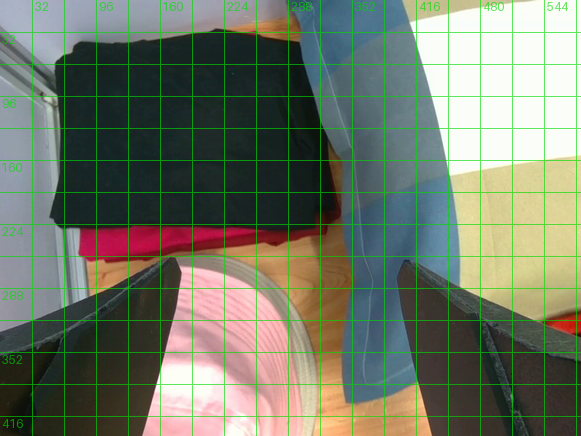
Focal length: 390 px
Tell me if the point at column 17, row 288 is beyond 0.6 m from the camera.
no
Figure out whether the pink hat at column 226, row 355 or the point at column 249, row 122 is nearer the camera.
the pink hat at column 226, row 355
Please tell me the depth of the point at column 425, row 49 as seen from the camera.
0.316 m
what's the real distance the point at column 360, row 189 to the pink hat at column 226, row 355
0.178 m
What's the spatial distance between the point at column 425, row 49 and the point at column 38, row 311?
0.469 m
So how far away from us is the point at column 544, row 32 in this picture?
0.306 m
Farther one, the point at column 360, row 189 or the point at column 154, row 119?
the point at column 154, row 119
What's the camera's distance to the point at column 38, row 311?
0.429 m
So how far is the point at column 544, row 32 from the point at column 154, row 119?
0.360 m
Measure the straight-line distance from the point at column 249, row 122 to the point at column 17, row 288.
0.297 m
